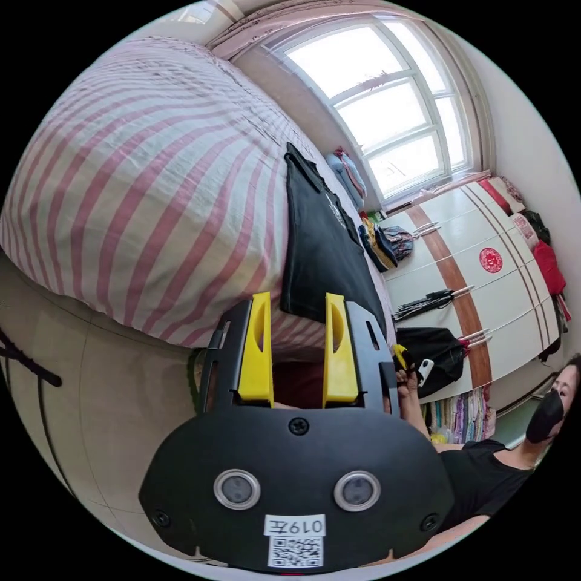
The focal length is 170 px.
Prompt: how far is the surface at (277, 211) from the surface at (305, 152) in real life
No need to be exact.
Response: About 0.85 meters.

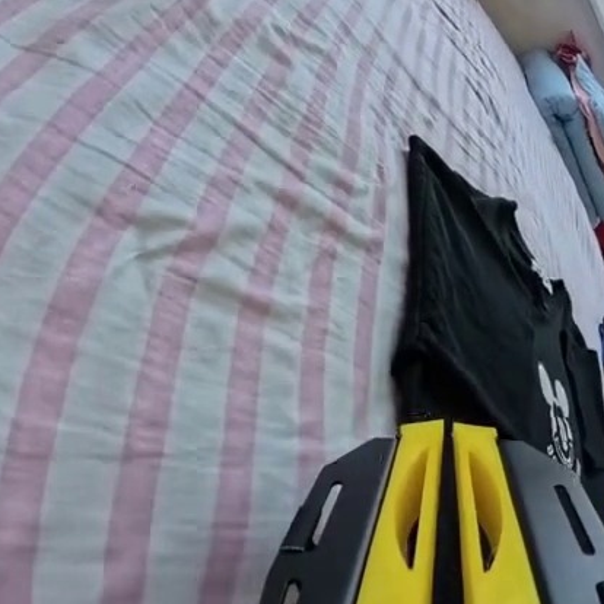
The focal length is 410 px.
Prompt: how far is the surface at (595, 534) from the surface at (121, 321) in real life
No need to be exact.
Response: About 0.15 meters.

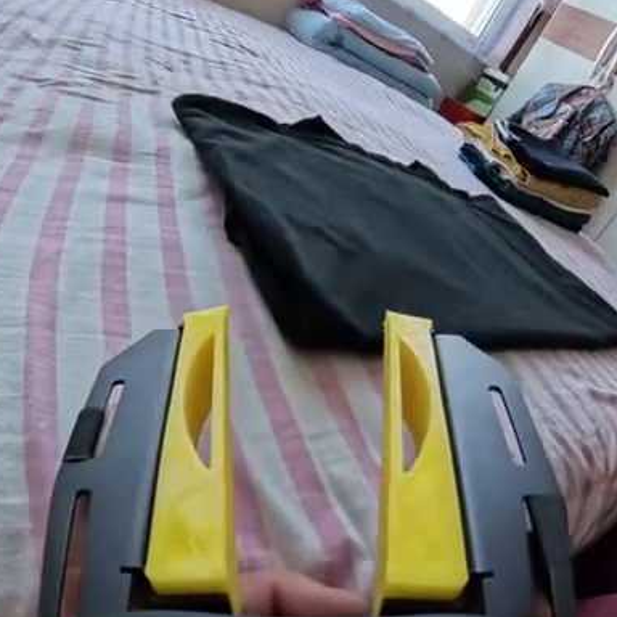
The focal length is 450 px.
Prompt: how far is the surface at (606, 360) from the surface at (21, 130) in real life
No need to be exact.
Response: About 0.64 meters.

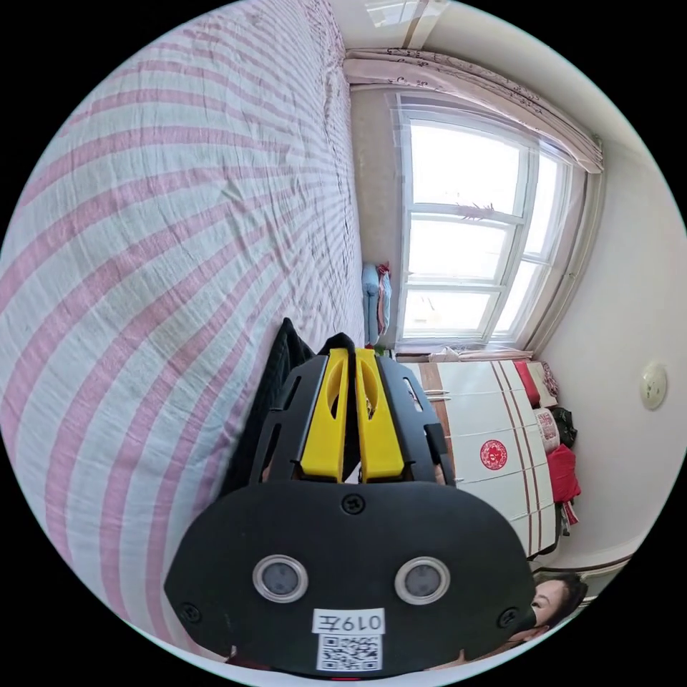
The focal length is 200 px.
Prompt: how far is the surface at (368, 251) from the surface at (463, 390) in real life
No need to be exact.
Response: About 1.83 meters.

